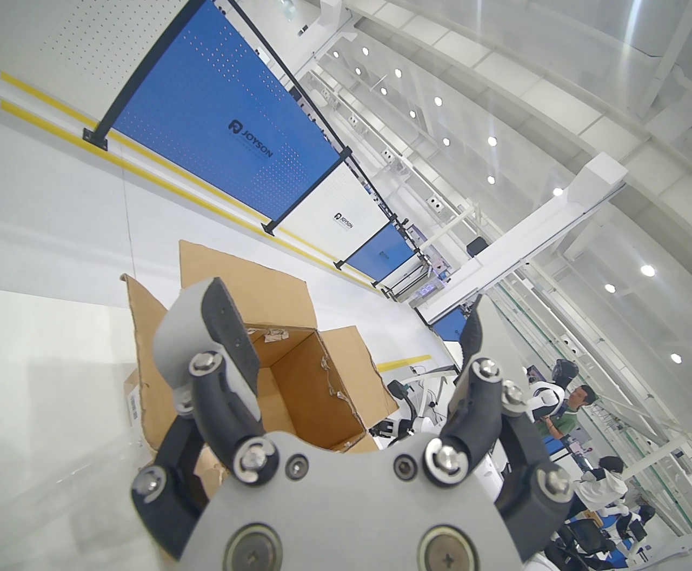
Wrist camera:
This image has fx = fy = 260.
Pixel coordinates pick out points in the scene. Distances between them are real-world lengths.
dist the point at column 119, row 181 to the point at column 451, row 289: 6.72 meters
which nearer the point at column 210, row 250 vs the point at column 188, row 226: The point at column 210, row 250
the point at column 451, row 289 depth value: 6.81 meters
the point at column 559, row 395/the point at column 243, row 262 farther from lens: The point at column 559, row 395
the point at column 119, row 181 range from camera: 1.43 meters
